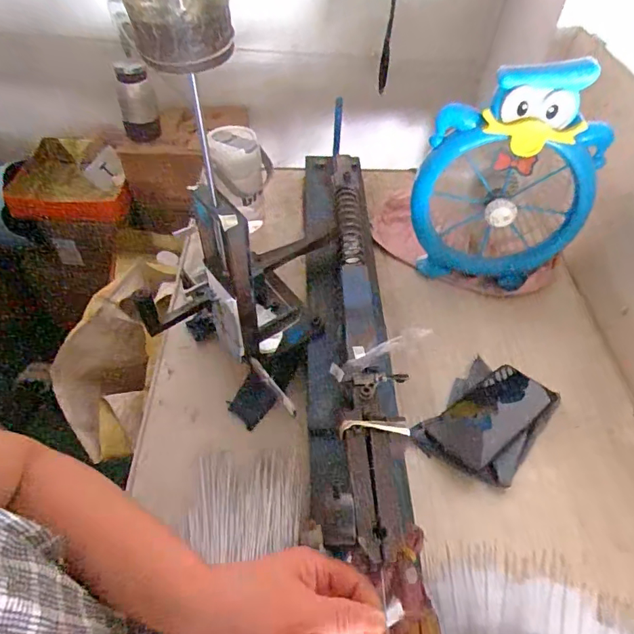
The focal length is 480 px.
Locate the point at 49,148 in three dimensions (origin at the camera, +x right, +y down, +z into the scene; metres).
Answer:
(-0.706, -0.444, 1.255)

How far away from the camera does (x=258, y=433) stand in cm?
54.6

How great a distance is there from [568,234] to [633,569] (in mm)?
411

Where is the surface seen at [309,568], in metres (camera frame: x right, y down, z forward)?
(-0.005, 0.168, 0.318)

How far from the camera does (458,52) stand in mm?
1057

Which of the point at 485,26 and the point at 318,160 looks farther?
the point at 485,26

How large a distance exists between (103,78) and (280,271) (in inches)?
29.95

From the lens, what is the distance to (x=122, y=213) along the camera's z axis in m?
1.140

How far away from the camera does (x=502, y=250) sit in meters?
0.714

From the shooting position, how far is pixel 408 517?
42.4 centimetres

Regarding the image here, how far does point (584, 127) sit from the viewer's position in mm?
551

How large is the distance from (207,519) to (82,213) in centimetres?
93.3

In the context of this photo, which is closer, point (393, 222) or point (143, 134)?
point (393, 222)

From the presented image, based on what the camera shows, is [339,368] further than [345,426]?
Yes

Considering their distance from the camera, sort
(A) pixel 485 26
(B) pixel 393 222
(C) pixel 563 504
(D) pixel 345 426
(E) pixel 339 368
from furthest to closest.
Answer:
(A) pixel 485 26 > (B) pixel 393 222 > (C) pixel 563 504 > (E) pixel 339 368 > (D) pixel 345 426

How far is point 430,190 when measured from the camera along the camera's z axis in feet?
2.134

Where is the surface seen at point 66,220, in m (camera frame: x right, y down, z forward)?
(-0.609, -0.234, 1.153)

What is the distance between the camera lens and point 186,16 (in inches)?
10.30

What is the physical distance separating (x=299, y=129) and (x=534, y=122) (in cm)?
80.1

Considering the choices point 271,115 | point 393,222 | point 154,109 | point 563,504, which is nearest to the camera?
point 563,504

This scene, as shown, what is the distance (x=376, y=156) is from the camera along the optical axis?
1.388 m

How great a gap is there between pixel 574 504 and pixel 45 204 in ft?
3.983

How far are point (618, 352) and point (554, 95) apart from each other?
0.333 m
